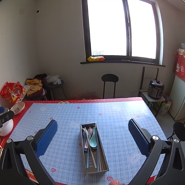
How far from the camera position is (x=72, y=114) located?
60.6cm

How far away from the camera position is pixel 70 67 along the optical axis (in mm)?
1321

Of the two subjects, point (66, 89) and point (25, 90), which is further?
point (66, 89)

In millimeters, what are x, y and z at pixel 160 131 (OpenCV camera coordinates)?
(426, 239, 380)

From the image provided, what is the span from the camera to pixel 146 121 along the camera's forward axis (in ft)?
1.581

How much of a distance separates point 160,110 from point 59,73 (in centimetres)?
203.2

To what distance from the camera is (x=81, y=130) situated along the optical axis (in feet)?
1.458

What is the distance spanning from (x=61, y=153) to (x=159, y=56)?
2.010 m

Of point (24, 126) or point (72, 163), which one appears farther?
point (24, 126)

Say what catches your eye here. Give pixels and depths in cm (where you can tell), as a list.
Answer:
- black round-backed chair (110, 78): 120.9 cm
- blue plaid tablecloth (67, 113): 61.3 cm
- red-bordered table (27, 105): 71.7 cm
- pink spoon (90, 131): 44.5 cm
- cream-coloured chopstick (92, 157): 32.4 cm
- window (122, 28)

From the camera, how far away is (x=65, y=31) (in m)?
1.055

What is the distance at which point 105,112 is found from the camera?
0.604 meters

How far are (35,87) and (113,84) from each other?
3.843 ft

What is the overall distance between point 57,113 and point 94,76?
91.9 centimetres

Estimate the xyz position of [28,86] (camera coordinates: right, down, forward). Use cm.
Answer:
(-85.8, -8.3, 94.4)

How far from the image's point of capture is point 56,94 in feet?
4.920

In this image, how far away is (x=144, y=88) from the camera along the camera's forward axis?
1466 mm

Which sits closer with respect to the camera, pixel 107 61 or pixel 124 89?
pixel 107 61
